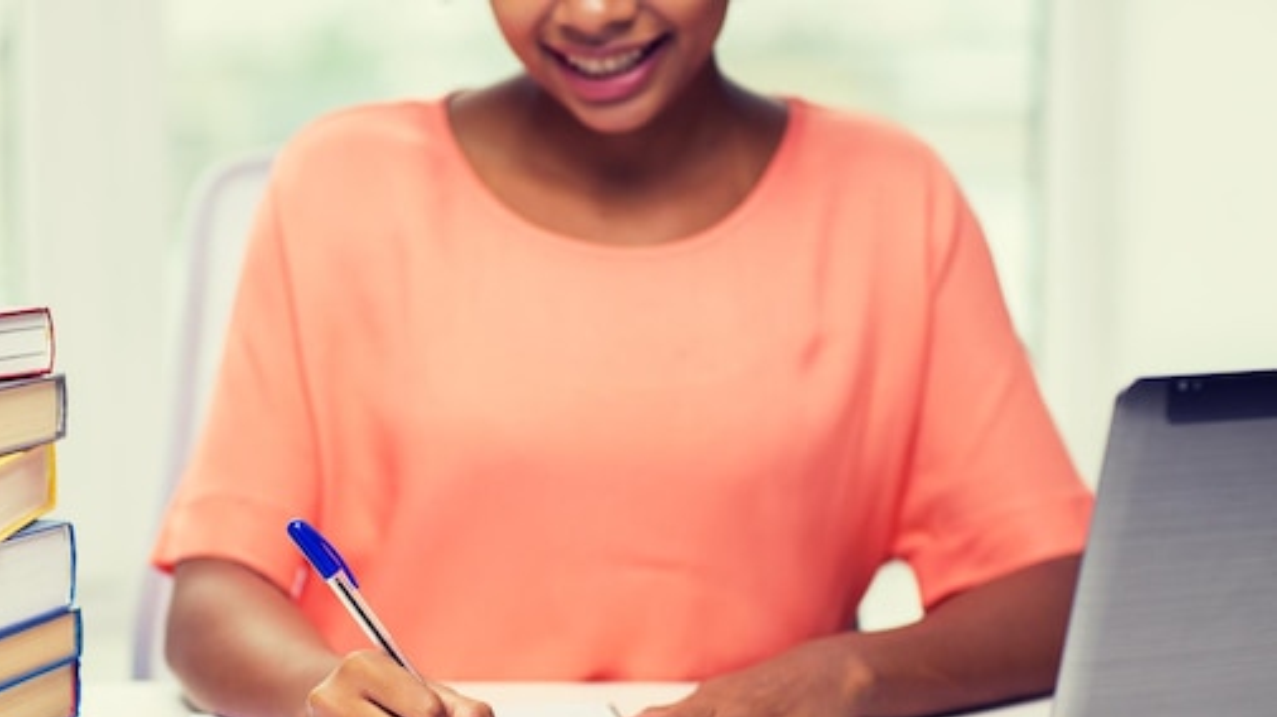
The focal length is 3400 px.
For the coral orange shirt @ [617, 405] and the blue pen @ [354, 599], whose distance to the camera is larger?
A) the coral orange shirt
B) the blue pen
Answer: A
